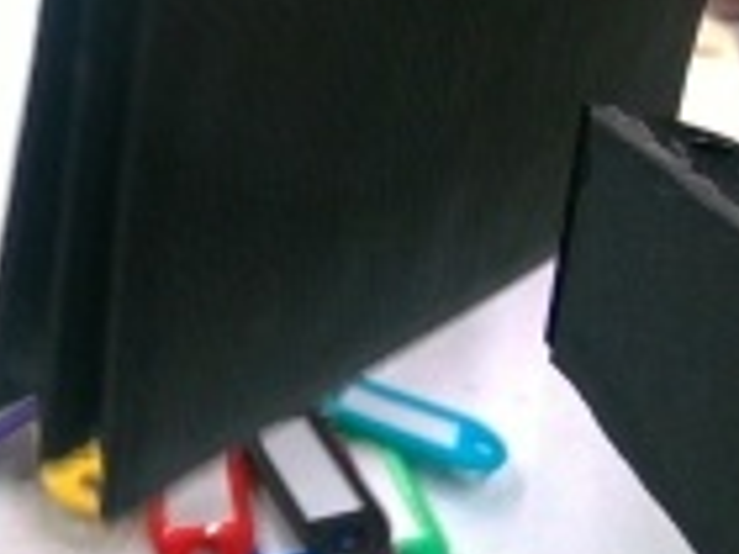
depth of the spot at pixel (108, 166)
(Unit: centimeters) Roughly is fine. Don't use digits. twelve centimetres
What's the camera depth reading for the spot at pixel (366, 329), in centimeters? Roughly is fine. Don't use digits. eighteen centimetres
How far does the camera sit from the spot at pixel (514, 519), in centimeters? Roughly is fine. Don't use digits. twenty-eight centimetres
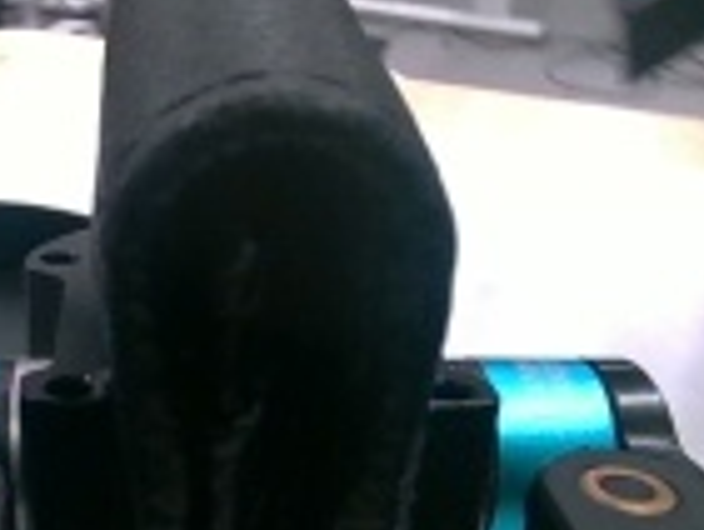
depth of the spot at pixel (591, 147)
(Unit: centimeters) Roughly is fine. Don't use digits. fifty-four centimetres
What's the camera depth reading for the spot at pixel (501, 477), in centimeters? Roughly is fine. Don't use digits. nine centimetres
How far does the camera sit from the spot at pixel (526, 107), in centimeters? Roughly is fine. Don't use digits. fifty-eight centimetres
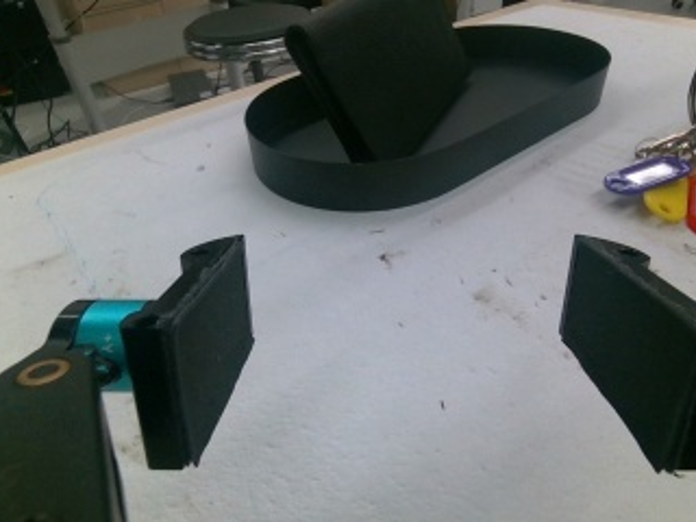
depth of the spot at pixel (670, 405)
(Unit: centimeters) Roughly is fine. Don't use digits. seven centimetres
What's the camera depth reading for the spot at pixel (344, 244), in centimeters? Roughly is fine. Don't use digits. twenty-four centimetres
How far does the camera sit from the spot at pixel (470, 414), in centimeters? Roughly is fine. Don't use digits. sixteen centimetres
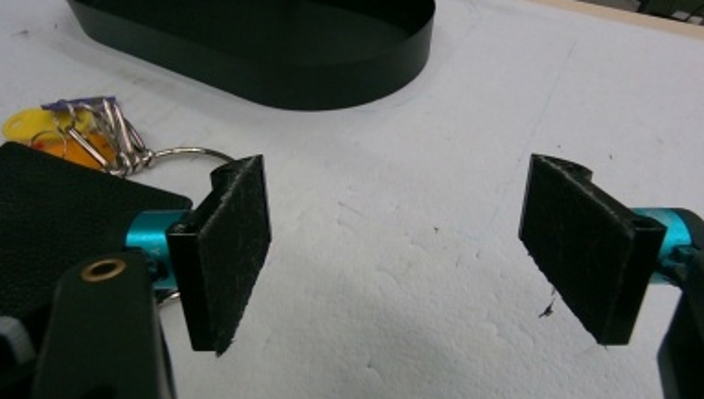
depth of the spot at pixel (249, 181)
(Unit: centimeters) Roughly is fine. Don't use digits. ten centimetres
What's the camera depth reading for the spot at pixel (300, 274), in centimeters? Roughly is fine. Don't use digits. sixteen centimetres
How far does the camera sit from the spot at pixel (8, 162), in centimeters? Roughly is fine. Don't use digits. sixteen centimetres
